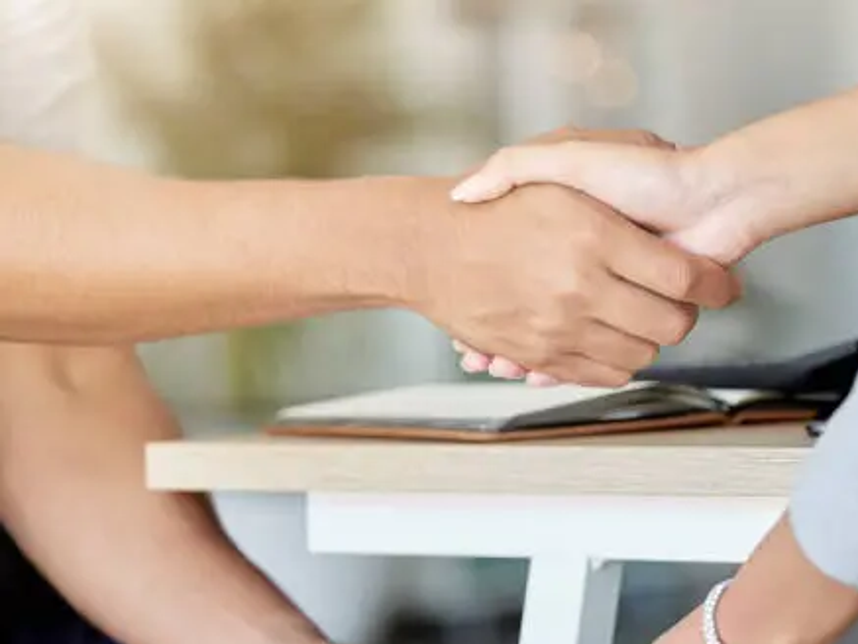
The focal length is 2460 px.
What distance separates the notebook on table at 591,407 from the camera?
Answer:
53 in.
